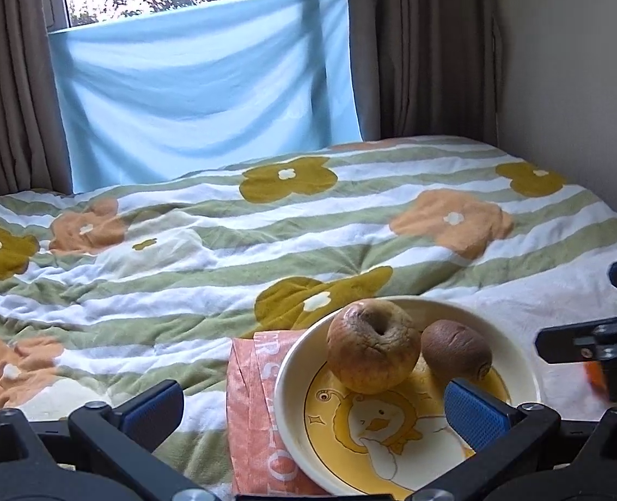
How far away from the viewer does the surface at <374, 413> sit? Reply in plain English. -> The depth is 29 centimetres.
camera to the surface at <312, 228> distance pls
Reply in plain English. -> Roughly 91 centimetres.
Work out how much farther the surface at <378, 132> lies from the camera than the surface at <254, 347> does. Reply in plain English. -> Roughly 117 centimetres farther from the camera.
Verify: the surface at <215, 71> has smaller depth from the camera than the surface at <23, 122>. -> No.
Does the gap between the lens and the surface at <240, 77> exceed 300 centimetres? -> No.
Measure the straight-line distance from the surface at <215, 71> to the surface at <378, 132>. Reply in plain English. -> Best guess: 66 centimetres.
